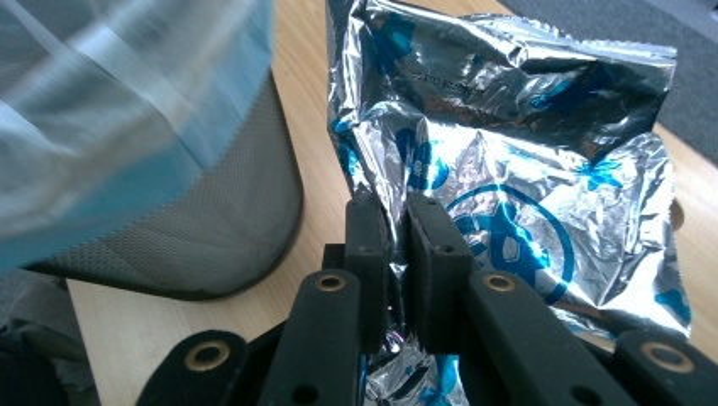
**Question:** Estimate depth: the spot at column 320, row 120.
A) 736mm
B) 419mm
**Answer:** B

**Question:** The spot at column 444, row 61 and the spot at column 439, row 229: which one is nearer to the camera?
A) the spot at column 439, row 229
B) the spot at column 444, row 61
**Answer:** A

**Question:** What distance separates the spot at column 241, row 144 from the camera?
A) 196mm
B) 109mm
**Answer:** A

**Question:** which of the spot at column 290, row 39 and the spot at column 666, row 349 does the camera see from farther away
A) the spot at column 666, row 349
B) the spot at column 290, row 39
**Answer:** B

